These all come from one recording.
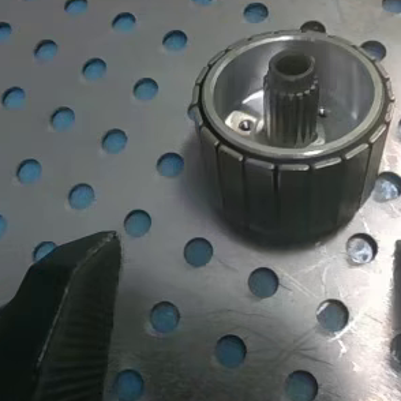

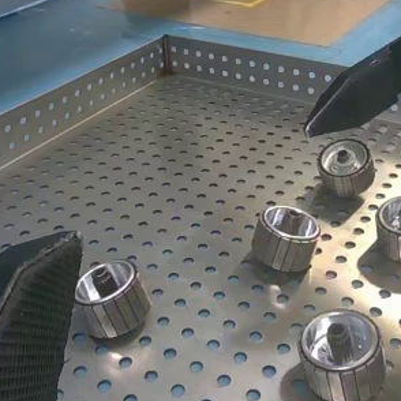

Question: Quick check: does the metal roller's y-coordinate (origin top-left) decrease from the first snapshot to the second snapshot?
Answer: No.

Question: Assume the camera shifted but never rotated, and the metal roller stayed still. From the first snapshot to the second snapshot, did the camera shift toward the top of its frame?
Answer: Yes.

